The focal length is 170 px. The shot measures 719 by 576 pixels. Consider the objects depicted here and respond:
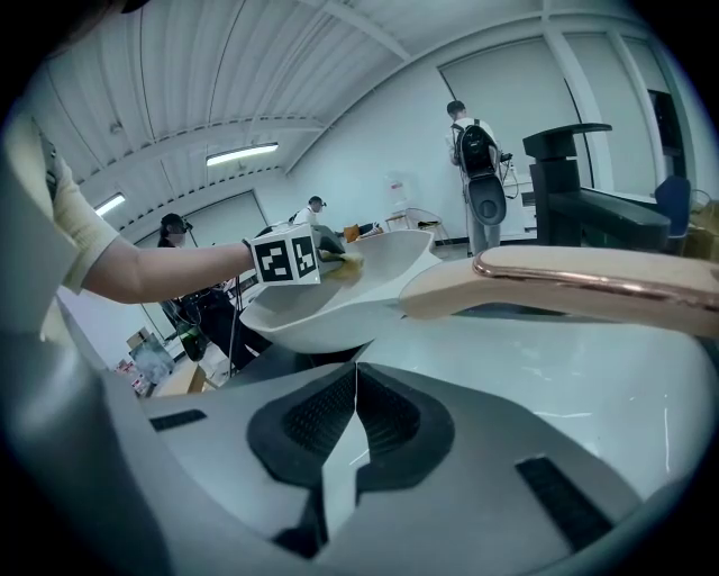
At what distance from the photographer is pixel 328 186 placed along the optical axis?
341.4 centimetres

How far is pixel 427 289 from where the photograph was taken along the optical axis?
9.7 centimetres

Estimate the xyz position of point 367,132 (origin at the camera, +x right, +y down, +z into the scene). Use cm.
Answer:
(16.3, -249.1, 229.0)

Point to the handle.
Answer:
[584,280]

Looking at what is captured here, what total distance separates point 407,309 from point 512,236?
223.2 cm

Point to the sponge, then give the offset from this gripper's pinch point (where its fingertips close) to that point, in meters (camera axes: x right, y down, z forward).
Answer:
(346, 264), offset (-0.019, -0.091, 0.275)

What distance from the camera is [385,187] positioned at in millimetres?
2652

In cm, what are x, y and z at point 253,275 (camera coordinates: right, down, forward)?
(-257.9, -15.6, 378.6)

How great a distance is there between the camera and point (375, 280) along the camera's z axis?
0.378 meters

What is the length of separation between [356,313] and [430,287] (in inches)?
2.65

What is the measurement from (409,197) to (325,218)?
223.3cm

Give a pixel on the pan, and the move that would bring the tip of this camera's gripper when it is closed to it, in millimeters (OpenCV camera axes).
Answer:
(361, 288), offset (14, -37, 279)

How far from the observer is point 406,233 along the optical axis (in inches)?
12.02

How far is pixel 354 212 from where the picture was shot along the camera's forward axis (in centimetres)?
334.2

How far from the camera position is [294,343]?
0.538ft

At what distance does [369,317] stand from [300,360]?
15.5 centimetres

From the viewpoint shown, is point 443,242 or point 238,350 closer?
point 238,350

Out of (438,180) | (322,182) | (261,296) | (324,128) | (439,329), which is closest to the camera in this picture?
(439,329)

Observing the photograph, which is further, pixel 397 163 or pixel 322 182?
pixel 322 182

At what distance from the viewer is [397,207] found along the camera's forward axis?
249.8cm
